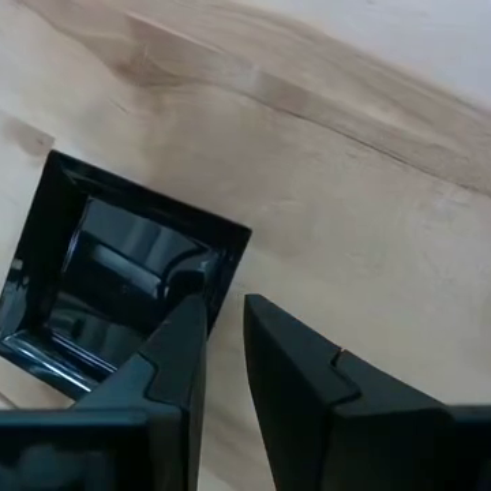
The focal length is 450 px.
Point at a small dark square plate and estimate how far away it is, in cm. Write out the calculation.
Location: (122, 250)
Edges: (69, 396), (151, 191)
Size in pixels = √((151 - 69)² + (396 - 191)²) = 221 px
Actual size ≈ 6.4 cm
Distance from the camera = focal length × actual size / size in pixels = 450 × 6.4 / 221 = 13.0 cm
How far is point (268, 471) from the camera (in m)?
0.122
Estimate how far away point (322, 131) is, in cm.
11.8
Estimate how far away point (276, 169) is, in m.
0.122
